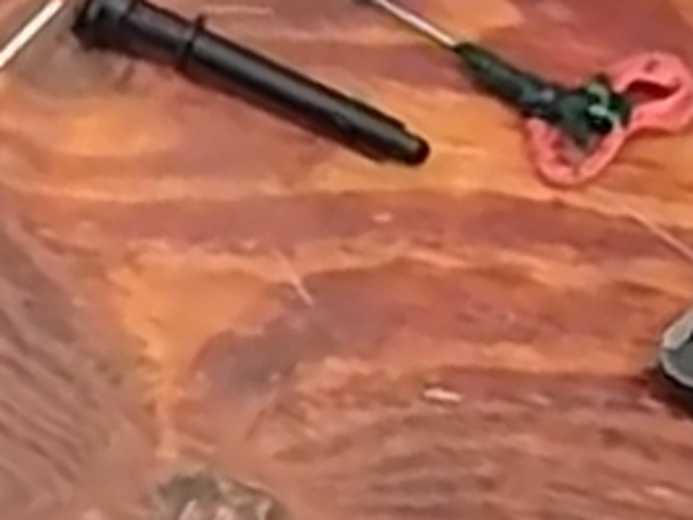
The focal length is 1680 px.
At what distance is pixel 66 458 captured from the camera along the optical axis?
383mm

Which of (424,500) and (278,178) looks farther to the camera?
(278,178)

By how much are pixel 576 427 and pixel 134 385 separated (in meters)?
0.104

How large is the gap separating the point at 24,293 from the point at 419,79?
120 millimetres

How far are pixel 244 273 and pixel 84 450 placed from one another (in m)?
0.061

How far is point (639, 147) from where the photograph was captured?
44.3 centimetres

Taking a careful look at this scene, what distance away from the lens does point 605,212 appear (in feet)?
1.432

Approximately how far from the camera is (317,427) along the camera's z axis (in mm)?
395

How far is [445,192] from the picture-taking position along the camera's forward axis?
1.415ft

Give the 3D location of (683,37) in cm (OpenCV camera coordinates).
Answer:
(8.8, -5.9, 46.7)

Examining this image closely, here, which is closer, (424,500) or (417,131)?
(424,500)

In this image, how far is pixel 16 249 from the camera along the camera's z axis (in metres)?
0.408

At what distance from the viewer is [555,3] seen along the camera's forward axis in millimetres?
468

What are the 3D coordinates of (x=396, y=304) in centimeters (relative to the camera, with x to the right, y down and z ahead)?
(1.2, 1.1, 41.4)

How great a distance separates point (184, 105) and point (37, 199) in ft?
0.155

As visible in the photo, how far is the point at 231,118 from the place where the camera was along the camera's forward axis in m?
0.435

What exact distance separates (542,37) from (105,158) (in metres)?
0.123

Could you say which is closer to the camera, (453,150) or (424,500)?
(424,500)

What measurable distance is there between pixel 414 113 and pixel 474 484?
0.335 feet

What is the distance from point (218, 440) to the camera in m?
0.390

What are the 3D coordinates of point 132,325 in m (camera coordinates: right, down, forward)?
(-0.051, 0.016, 0.402)
